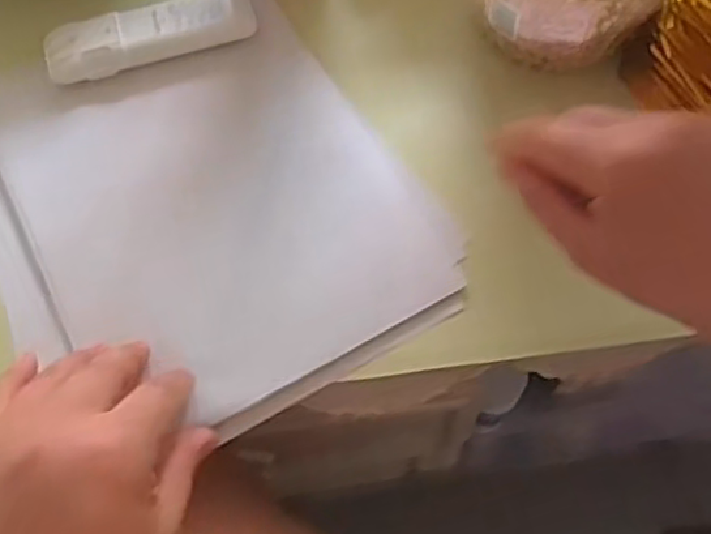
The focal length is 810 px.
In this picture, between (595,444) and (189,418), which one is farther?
(595,444)

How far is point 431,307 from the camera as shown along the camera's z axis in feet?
1.444

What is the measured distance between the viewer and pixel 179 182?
0.465 meters

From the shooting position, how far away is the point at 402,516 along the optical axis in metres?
1.047

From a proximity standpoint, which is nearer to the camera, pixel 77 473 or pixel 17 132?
pixel 77 473

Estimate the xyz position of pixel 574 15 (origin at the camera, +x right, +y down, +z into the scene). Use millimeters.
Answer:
(122, -140, 430)

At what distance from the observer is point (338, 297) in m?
0.442

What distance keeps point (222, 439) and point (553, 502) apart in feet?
2.240

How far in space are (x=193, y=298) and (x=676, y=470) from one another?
663 mm

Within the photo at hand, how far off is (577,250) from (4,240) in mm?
304

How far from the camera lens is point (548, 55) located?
0.479m

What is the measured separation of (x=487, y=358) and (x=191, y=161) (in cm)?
20.1

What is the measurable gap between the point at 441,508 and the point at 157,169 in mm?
705

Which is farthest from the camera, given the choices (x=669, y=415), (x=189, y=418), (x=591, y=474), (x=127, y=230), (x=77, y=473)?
(x=591, y=474)

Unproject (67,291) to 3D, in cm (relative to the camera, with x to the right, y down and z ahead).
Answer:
(-14.8, 1.1, 43.4)

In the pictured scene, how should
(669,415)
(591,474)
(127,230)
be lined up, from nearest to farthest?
(127,230)
(669,415)
(591,474)

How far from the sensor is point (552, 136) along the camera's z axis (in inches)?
12.97

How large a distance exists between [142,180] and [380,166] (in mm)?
135

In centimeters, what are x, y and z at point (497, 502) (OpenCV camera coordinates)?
(17.6, 28.1, 101.7)

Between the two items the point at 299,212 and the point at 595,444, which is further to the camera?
the point at 595,444

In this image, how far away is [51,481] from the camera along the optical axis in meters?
0.316

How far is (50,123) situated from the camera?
47.9 cm

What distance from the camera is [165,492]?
0.356 metres
